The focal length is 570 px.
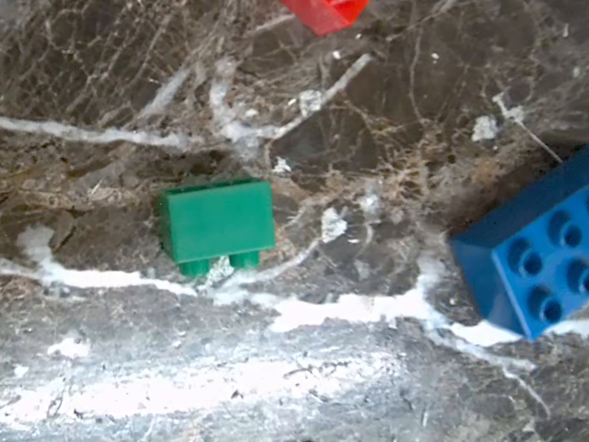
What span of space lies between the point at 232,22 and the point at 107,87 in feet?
0.147

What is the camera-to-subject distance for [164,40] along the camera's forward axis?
0.554 ft

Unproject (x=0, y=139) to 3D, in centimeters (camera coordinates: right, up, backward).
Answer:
(-8.6, 2.2, -15.1)

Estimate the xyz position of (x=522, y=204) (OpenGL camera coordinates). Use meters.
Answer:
(0.071, 0.007, -0.221)

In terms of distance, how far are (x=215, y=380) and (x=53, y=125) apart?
9.3 centimetres

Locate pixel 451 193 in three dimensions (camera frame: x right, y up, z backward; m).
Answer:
(0.050, 0.010, -0.220)

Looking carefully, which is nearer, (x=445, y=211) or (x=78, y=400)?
(x=78, y=400)

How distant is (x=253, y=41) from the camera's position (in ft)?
0.596

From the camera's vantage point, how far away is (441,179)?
21.8 centimetres

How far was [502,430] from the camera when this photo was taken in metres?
0.242

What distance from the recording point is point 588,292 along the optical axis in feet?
0.712

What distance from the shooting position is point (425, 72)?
20.9cm

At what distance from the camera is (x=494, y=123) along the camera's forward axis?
0.733 ft

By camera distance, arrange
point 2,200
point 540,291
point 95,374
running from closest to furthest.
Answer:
point 2,200, point 95,374, point 540,291

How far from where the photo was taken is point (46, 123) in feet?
0.514

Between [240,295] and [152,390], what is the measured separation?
0.040 metres

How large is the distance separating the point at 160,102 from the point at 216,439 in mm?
105

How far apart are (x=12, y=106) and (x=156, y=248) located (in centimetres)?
6.1

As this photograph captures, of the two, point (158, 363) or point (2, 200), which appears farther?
point (158, 363)

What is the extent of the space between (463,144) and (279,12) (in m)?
0.078

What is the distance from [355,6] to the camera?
174 millimetres

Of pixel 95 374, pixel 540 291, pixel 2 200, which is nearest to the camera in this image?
pixel 2 200

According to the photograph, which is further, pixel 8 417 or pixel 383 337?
pixel 383 337
